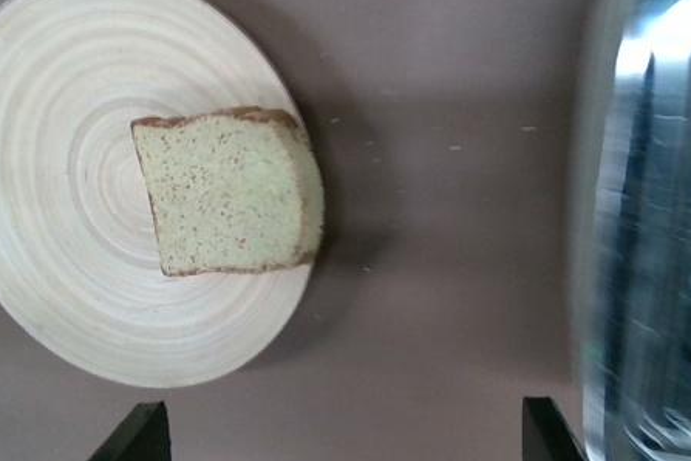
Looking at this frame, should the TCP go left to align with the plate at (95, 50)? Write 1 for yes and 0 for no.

1

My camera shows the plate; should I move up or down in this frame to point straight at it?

up

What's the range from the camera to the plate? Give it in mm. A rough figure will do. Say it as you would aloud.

four hundred twenty-three millimetres

